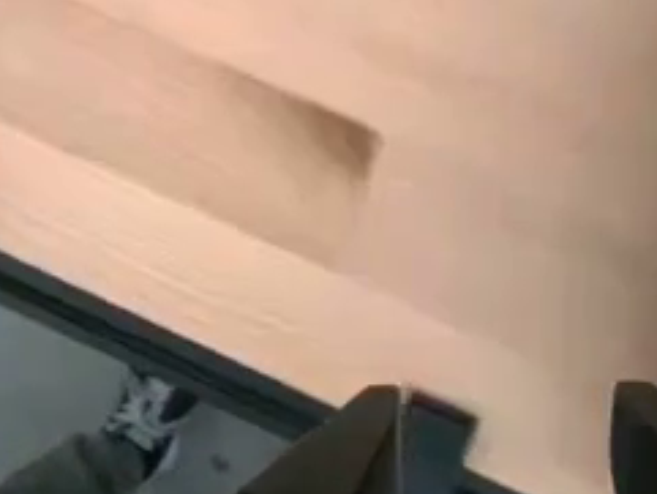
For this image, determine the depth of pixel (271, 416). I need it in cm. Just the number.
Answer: 29.8
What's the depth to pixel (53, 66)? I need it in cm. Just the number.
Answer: 27.9
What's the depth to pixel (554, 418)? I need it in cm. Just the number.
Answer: 26.5
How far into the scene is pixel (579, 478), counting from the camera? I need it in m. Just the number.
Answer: 0.269
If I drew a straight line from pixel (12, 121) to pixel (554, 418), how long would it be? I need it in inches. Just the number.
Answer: 7.7
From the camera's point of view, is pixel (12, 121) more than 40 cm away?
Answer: no
